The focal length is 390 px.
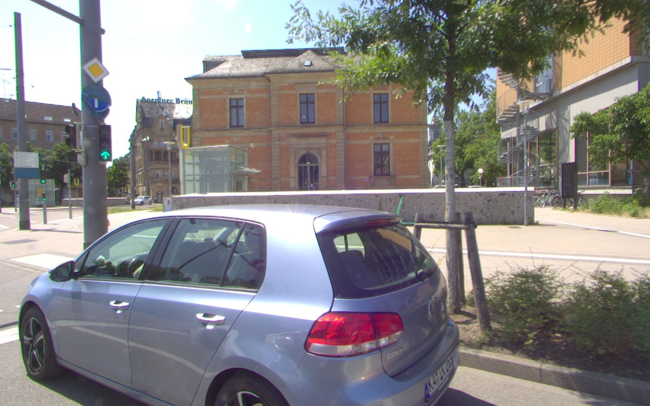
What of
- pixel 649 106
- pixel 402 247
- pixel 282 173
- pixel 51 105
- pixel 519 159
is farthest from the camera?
pixel 51 105

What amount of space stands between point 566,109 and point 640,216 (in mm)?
12684

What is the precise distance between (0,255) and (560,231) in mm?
16676

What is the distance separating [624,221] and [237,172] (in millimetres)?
20078

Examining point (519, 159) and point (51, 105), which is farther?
point (51, 105)

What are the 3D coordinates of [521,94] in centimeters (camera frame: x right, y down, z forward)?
(239, -128, 475)

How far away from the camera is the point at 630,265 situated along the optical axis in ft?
23.2

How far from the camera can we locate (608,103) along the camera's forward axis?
885 inches

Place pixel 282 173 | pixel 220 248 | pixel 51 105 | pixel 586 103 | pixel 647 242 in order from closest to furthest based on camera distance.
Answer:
pixel 220 248
pixel 647 242
pixel 586 103
pixel 282 173
pixel 51 105

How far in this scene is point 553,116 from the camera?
92.7 ft

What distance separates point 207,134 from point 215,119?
4.62 feet

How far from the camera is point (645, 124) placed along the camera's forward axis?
1854cm

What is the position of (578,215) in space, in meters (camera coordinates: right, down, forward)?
(12.16, 0.60, 18.75)

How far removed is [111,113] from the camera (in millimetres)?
9064

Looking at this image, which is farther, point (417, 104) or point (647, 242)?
point (647, 242)

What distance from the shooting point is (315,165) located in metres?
32.7

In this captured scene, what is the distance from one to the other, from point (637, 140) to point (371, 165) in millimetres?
17945

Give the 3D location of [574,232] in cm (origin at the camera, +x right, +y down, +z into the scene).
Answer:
(759, 85, 1189)

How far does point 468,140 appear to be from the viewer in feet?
257

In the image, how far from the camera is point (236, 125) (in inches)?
1530

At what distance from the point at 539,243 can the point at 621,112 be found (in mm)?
13592

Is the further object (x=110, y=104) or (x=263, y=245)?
(x=110, y=104)

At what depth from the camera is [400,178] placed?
107ft
